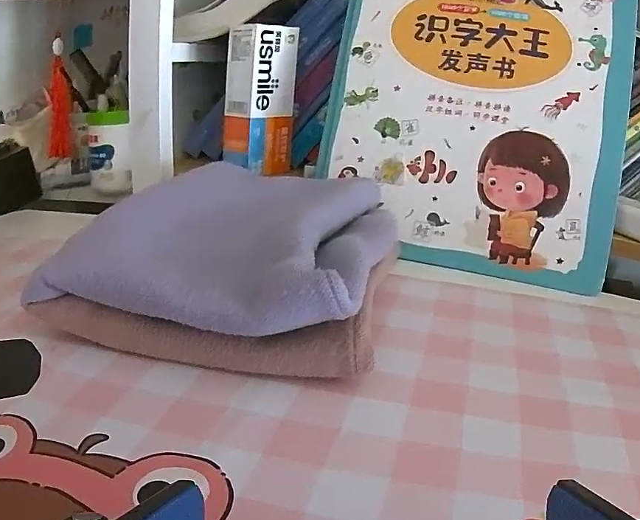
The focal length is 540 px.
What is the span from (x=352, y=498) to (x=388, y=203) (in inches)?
11.16

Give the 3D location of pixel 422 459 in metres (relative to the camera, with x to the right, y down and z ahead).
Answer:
(0.041, 0.080, 0.208)

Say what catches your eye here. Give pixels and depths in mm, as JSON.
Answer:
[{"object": "folded lilac cloth", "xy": [214, 247], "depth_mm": 283}, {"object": "folded pink cloth", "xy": [214, 339], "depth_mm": 257}, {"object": "toothpaste box", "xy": [259, 96], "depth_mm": 483}, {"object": "pink checked table mat", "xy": [502, 394], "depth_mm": 253}]

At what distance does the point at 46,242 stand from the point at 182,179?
190 millimetres

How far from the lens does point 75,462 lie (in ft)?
0.65

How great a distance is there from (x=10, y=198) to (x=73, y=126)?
0.11 meters

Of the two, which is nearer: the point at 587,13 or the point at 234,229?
the point at 234,229

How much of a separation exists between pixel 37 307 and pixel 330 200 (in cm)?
18.5

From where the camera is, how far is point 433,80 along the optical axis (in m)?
0.42

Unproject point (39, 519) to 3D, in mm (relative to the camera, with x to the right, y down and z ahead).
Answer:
(-106, 90, 167)

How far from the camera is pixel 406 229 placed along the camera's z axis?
0.43 metres

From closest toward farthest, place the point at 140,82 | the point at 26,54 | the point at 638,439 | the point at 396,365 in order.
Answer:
1. the point at 638,439
2. the point at 396,365
3. the point at 140,82
4. the point at 26,54

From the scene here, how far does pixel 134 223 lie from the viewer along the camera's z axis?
0.30 m

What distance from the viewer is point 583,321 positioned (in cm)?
33.5

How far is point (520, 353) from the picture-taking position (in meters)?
0.29

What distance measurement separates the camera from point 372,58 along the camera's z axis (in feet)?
1.44

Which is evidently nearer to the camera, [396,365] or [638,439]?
[638,439]

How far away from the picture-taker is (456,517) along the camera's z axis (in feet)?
0.58
